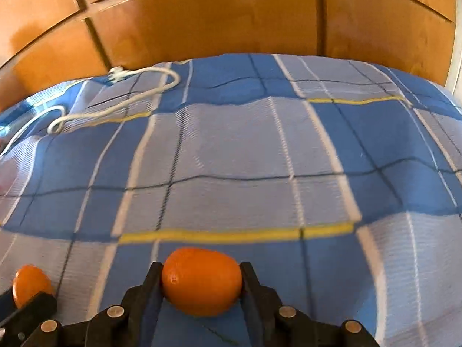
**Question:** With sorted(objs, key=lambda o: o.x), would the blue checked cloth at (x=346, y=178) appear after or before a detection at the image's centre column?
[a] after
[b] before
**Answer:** a

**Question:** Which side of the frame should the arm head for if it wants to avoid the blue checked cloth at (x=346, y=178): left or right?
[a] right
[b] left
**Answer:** b

